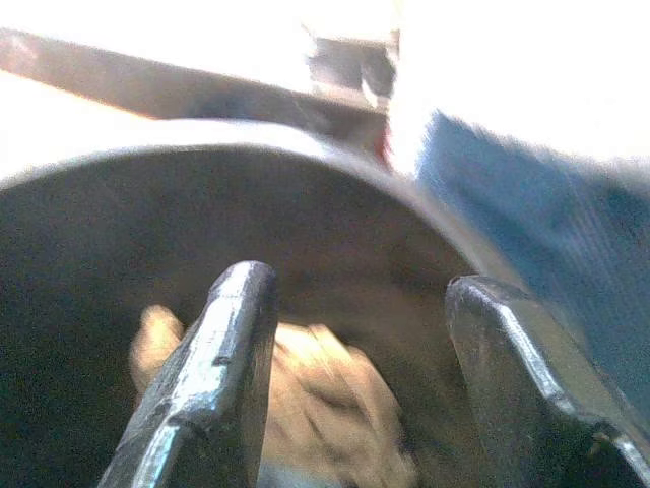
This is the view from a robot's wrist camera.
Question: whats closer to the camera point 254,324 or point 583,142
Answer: Point 254,324.

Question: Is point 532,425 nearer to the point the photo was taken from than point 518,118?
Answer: Yes.

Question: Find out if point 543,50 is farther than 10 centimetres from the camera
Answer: Yes.

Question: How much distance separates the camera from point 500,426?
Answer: 7.3 centimetres.

